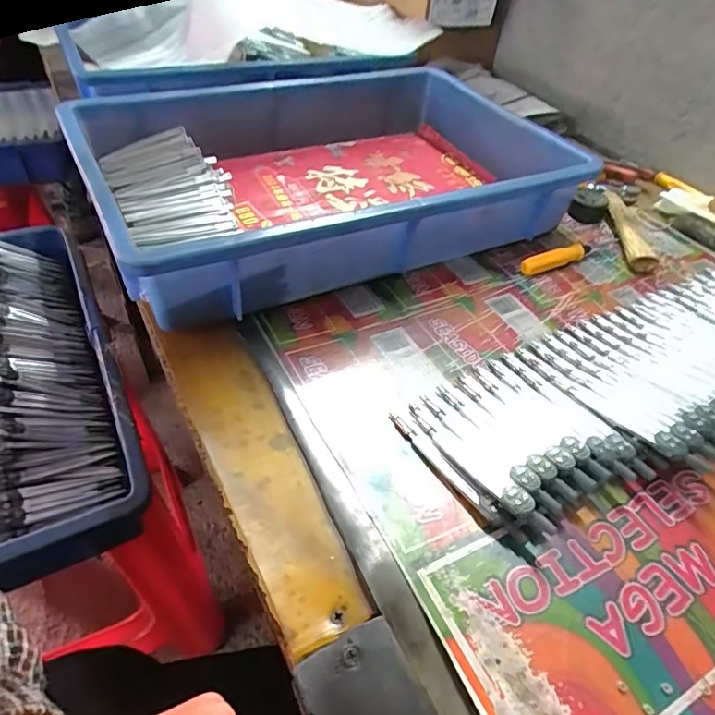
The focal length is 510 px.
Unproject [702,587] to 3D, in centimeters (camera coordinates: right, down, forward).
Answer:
(18.8, 12.6, 28.0)

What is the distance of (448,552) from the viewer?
279 millimetres

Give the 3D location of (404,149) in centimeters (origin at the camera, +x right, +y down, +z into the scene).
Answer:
(5.6, -25.1, 61.9)

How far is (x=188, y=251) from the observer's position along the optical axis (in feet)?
1.05

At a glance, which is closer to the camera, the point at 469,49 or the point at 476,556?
the point at 476,556

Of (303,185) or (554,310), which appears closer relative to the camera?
(554,310)

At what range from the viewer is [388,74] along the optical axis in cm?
59.7

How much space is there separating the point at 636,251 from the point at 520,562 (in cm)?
34.2

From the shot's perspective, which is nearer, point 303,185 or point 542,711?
point 542,711

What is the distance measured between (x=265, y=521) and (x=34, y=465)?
0.26 m

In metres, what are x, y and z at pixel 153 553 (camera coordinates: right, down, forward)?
(-0.292, 0.281, 0.735)

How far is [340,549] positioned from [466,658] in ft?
0.26

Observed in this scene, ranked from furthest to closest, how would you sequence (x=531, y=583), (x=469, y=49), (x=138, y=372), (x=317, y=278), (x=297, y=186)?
(x=138, y=372), (x=469, y=49), (x=297, y=186), (x=317, y=278), (x=531, y=583)

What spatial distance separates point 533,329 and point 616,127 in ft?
1.34

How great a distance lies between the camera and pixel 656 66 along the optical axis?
583 millimetres

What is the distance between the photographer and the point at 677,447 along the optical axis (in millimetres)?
310

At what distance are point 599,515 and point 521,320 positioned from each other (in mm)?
175

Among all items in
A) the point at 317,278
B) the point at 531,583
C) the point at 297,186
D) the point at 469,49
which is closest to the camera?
the point at 531,583

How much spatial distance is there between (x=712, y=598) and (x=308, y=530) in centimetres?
22.1

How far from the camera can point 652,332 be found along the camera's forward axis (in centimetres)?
40.9

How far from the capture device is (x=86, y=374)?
1.723 ft

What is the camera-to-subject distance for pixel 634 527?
302 mm

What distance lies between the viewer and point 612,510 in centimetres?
30.9
